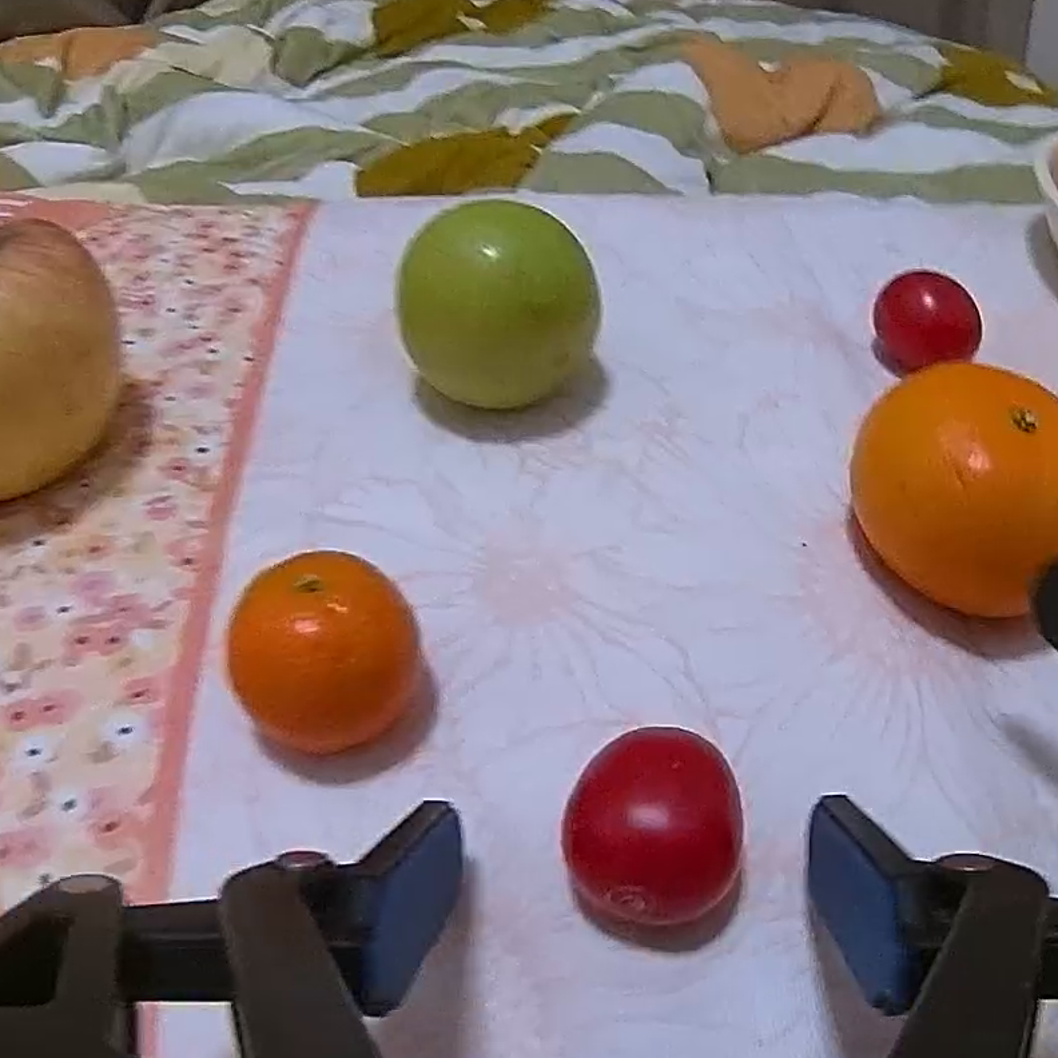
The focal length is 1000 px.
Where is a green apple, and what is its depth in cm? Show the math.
Pixel: (500, 294)
Endpoints: (399, 316), (598, 291)
Size in pixels = sqrt((598 - 399)**2 + (316 - 291)**2) = 201 px
Real size ~ 4.9 cm
Depth = focal length * real size / size in pixels = 1000 * 4.9 / 201 = 24.4 cm
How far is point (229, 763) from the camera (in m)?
0.179
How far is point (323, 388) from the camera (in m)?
0.258
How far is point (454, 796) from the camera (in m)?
0.179
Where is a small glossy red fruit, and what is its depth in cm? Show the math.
Pixel: (655, 807)
Endpoints: (651, 727), (651, 926)
Size in pixels = 926 - 727 = 199 px
Real size ~ 3.3 cm
Depth = focal length * real size / size in pixels = 1000 * 3.3 / 199 = 16.6 cm
